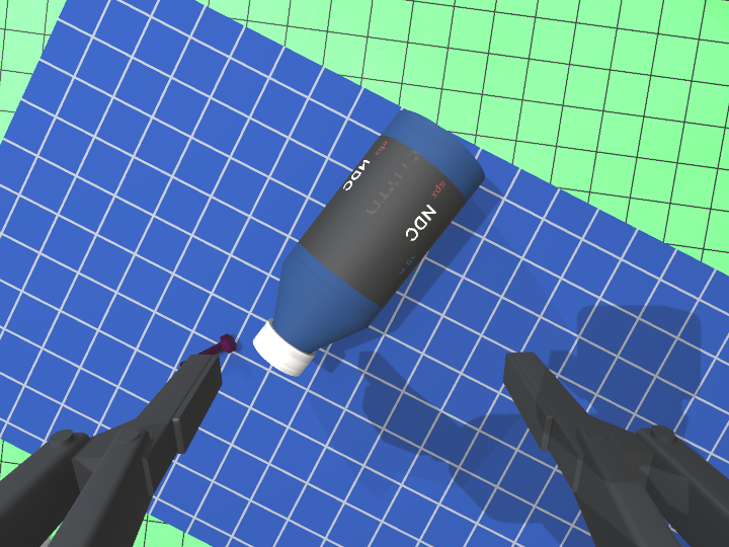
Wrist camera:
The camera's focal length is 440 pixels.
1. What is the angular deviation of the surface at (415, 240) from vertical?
48 deg
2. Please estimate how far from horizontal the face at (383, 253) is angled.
21 deg
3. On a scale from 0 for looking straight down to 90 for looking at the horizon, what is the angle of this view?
3 deg
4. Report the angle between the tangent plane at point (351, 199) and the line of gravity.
51 deg
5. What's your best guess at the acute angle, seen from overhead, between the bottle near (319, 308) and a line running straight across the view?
52 deg
